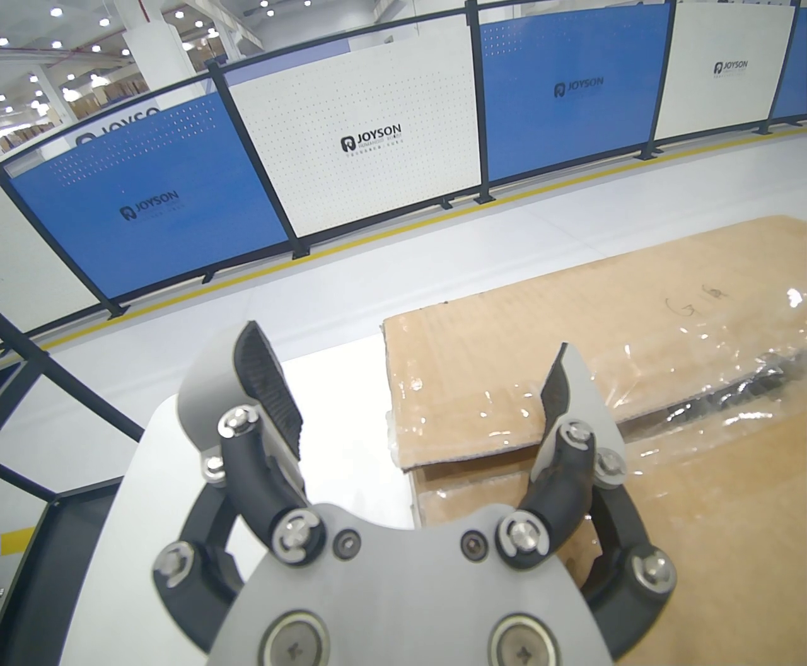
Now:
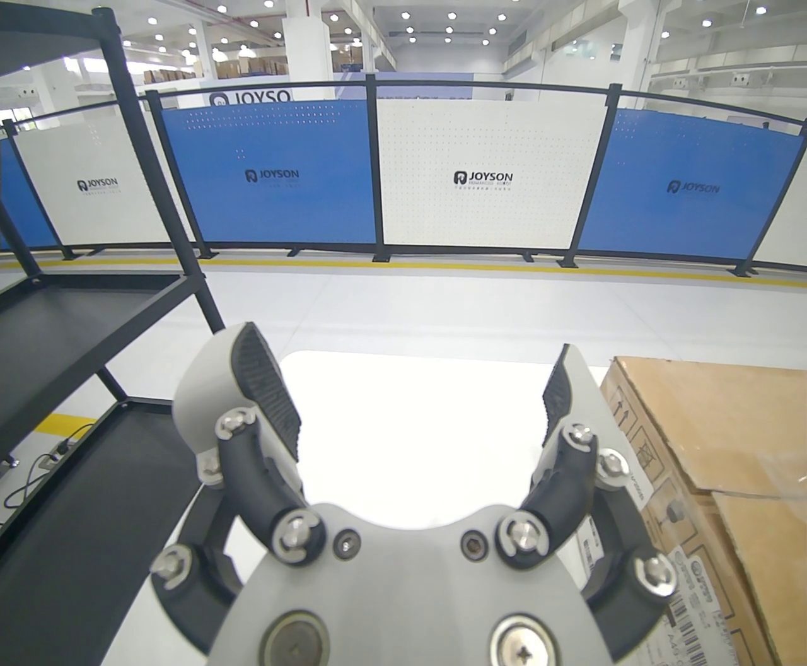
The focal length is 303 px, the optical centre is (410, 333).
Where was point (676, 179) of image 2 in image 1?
[560, 81]
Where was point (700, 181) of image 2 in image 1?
[583, 77]
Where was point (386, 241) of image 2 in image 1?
[298, 234]
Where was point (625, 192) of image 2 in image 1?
[515, 110]
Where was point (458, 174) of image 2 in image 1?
[344, 141]
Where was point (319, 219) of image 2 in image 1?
[220, 234]
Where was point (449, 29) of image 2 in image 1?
out of view
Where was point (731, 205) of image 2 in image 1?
[620, 92]
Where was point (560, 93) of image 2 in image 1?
[418, 25]
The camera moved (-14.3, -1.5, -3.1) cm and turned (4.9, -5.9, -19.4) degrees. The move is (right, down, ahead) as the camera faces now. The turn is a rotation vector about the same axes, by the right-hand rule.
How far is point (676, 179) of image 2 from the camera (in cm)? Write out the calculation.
Same point in image 1: (560, 81)
Lens distortion: too large to triangulate
Estimated depth: about 188.8 cm
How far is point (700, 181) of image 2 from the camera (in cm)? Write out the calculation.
Same point in image 1: (583, 77)
Lens distortion: too large to triangulate
Estimated depth: about 186.5 cm
